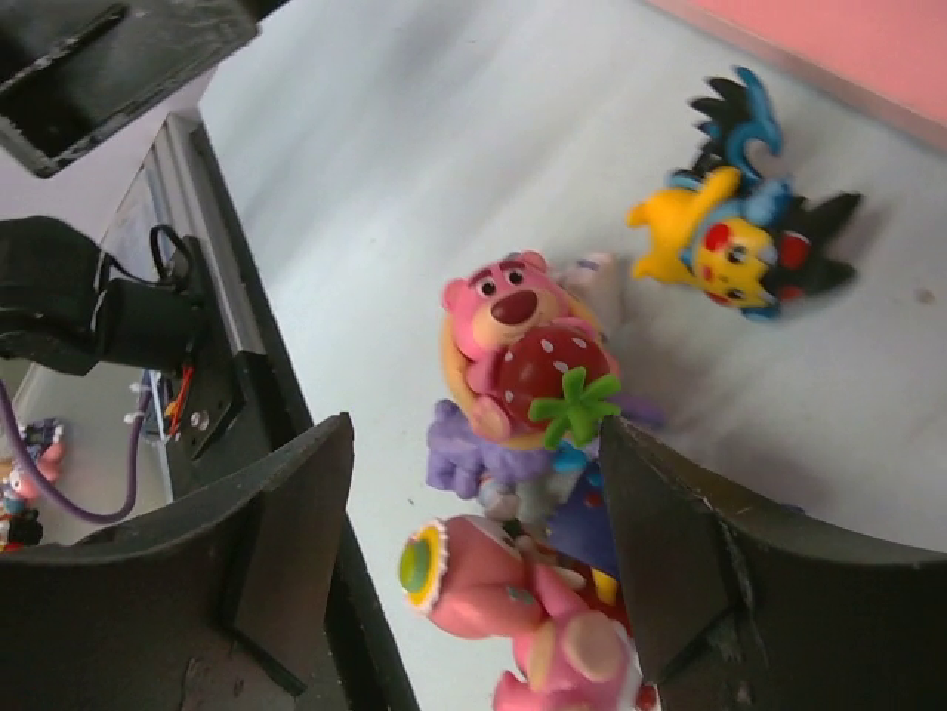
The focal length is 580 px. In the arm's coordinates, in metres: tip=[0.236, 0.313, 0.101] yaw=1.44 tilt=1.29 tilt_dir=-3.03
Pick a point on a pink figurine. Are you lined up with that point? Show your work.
Pink figurine: pixel (468, 576)
Going straight down, the gripper lands at: (531, 439)
Error right in the image ≈ -0.035 m
Error up in the image ≈ -0.039 m
Image right, in the arm's axes = (cos(yaw), sin(yaw)) = (cos(1.44), sin(1.44)) = (0.130, 0.991)
Image up, in the arm's axes = (-sin(yaw), cos(yaw)) = (-0.991, 0.130)
Move = error right × image right + error up × image up = -0.035 × (0.130, 0.991) + (-0.039) × (-0.991, 0.130) = (0.034, -0.040) m
New position = tip + move = (0.236, 0.313) + (0.034, -0.040) = (0.270, 0.273) m
Length of the move = √(0.034² + (-0.040)²) = 0.052 m
Lined up (within 0.02 m)? 0.052 ≥ 0.02, so no
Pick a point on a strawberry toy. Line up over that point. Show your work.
Strawberry toy: pixel (557, 381)
Going straight down, the gripper lands at: (531, 439)
Error right in the image ≈ 0.012 m
Error up in the image ≈ 0.015 m
Image right, in the arm's axes = (cos(yaw), sin(yaw)) = (cos(1.44), sin(1.44)) = (0.130, 0.991)
Image up, in the arm's axes = (-sin(yaw), cos(yaw)) = (-0.991, 0.130)
Move = error right × image right + error up × image up = 0.012 × (0.130, 0.991) + 0.015 × (-0.991, 0.130) = (-0.013, 0.014) m
New position = tip + move = (0.236, 0.313) + (-0.013, 0.014) = (0.223, 0.327) m
Length of the move = √((-0.013)² + 0.014²) = 0.019 m
Lined up before moving (within 0.02 m)? 0.019 < 0.02, so yes
